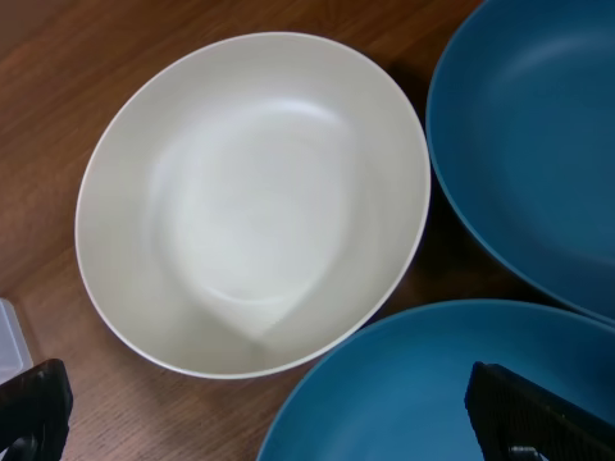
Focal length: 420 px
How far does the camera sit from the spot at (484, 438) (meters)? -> I'd estimate 0.092m.
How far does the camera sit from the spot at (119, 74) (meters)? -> I'd estimate 0.340m.
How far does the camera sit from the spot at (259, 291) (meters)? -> I'd estimate 0.251m.
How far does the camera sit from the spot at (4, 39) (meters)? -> I'd estimate 0.374m.
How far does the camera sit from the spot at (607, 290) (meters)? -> I'd estimate 0.210m.
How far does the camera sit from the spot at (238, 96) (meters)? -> I'd estimate 0.284m.
